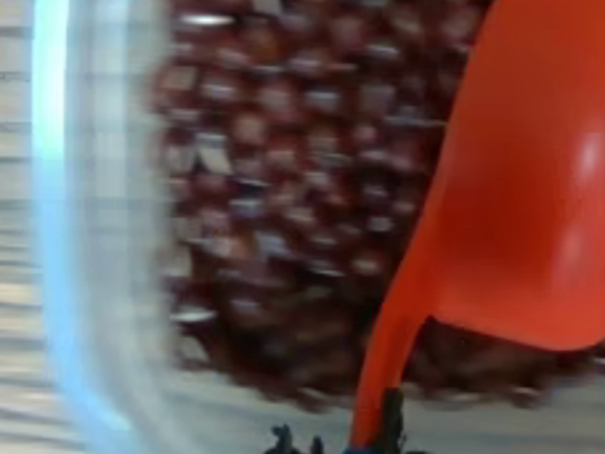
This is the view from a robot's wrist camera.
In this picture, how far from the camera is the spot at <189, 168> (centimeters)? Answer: 15.0 centimeters
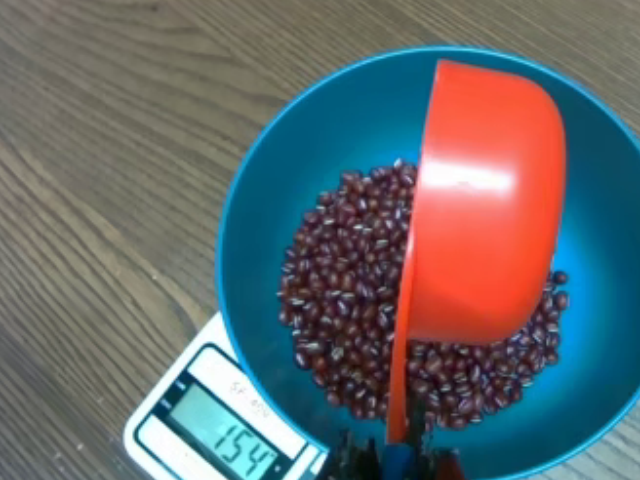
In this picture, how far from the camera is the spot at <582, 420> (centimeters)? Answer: 21.3 centimeters
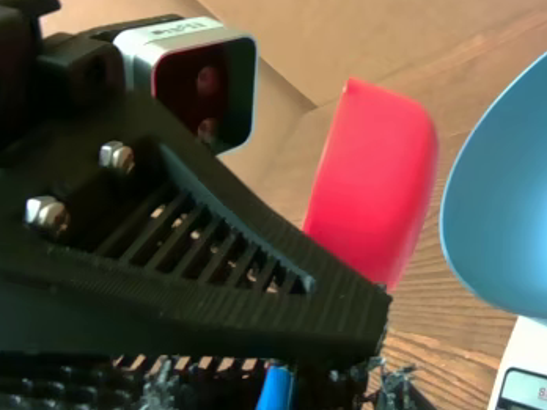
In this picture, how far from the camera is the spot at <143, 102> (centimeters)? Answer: 11.8 centimeters
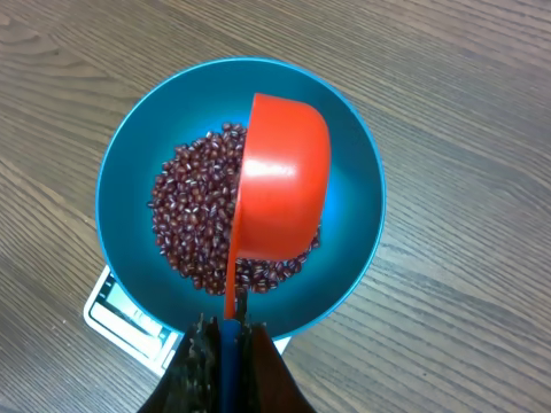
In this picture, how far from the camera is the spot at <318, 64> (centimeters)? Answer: 33.4 centimeters
